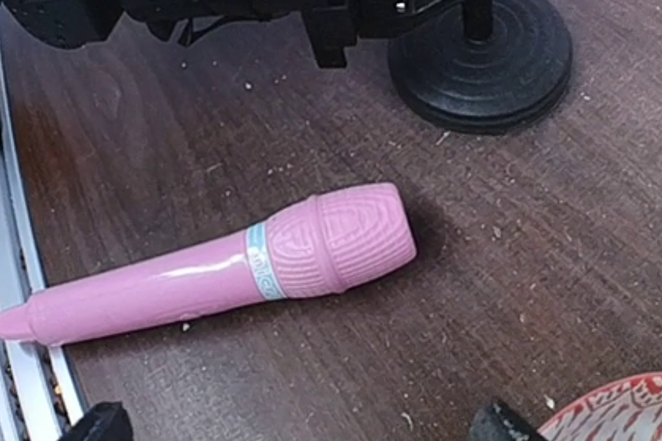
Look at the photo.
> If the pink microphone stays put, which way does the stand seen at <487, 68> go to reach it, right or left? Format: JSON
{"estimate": "left"}
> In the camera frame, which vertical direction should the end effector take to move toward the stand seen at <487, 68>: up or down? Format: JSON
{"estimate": "up"}
